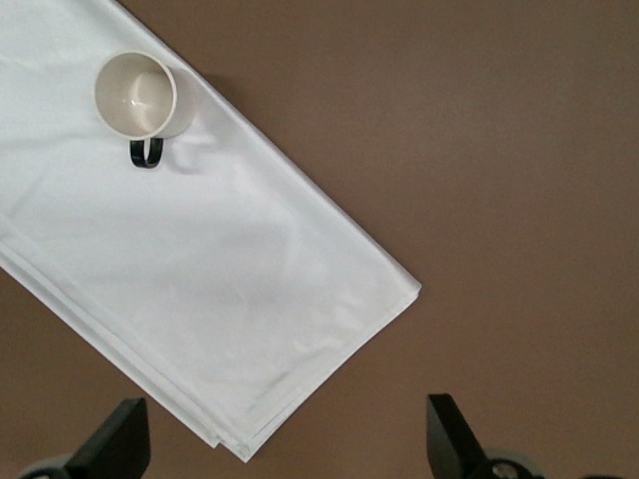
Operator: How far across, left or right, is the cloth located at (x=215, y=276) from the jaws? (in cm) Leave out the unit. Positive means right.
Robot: -11.3
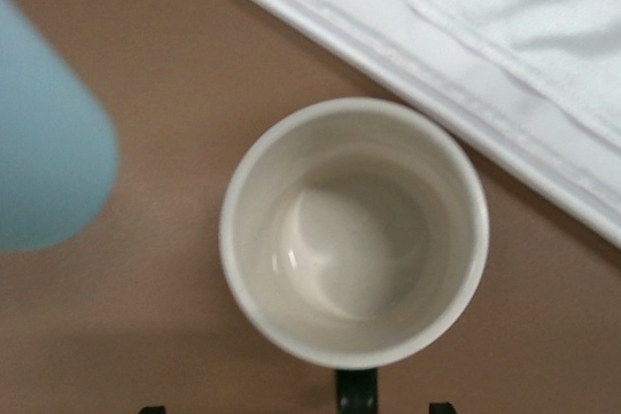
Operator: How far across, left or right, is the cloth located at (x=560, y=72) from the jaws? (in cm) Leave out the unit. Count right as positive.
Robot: 13.8
